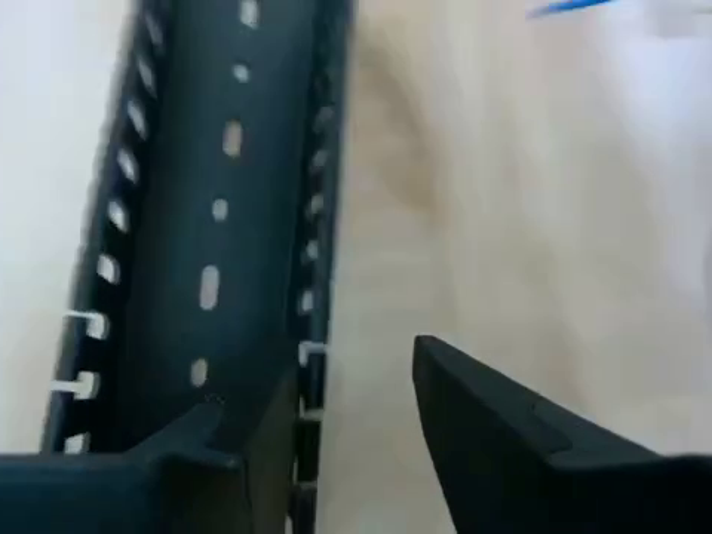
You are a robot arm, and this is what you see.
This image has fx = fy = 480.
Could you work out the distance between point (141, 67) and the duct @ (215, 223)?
Roughly 5 centimeters.
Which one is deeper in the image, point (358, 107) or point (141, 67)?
Point (358, 107).
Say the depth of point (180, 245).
Roughly 14 centimeters.
